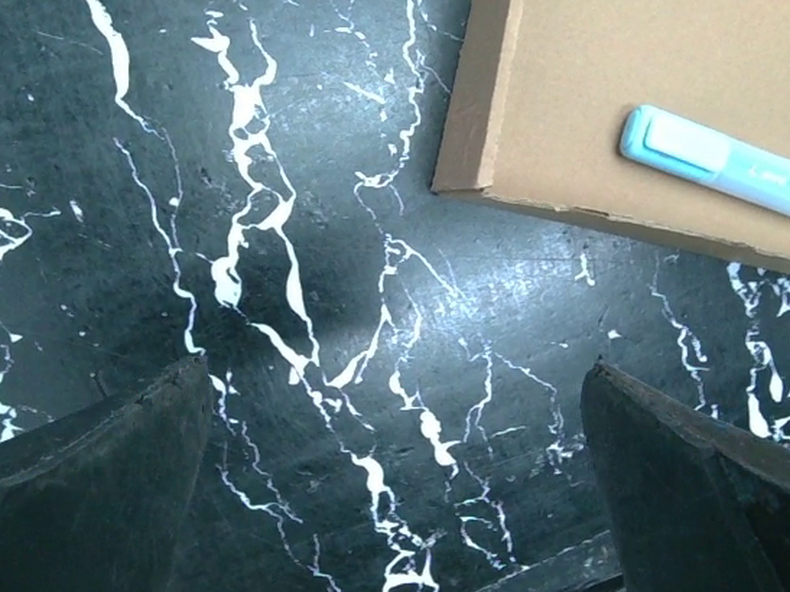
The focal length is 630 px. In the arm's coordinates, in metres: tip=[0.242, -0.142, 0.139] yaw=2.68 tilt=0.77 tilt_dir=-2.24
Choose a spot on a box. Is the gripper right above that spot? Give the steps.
Box: at (685, 29)
Spot straight below the gripper: (342, 304)
Error right in the picture ≈ 0.155 m
Error up in the picture ≈ 0.123 m
Picture right, in the arm's axes = (cos(yaw), sin(yaw)) = (cos(2.68), sin(2.68)) = (-0.895, 0.445)
Picture up, in the arm's axes = (-sin(yaw), cos(yaw)) = (-0.445, -0.895)
Move = error right * picture right + error up * picture up = 0.155 * (-0.895, 0.445) + 0.123 * (-0.445, -0.895) = (-0.193, -0.041) m
Target = tip + move = (0.242, -0.142) + (-0.193, -0.041) = (0.049, -0.183) m
Distance to move = sqrt((-0.193)^2 + (-0.041)^2) = 0.197 m
Lined up (within 0.02 m)? 0.197 >= 0.02, so no
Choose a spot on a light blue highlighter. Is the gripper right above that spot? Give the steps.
Light blue highlighter: at (669, 142)
Spot straight below the gripper: (342, 304)
Error right in the picture ≈ 0.138 m
Error up in the picture ≈ 0.070 m
Picture right, in the arm's axes = (cos(yaw), sin(yaw)) = (cos(2.68), sin(2.68)) = (-0.895, 0.445)
Picture up, in the arm's axes = (-sin(yaw), cos(yaw)) = (-0.445, -0.895)
Move = error right * picture right + error up * picture up = 0.138 * (-0.895, 0.445) + 0.070 * (-0.445, -0.895) = (-0.155, -0.001) m
Target = tip + move = (0.242, -0.142) + (-0.155, -0.001) = (0.087, -0.143) m
Distance to move = sqrt((-0.155)^2 + (-0.001)^2) = 0.155 m
Lined up (within 0.02 m)? 0.155 >= 0.02, so no
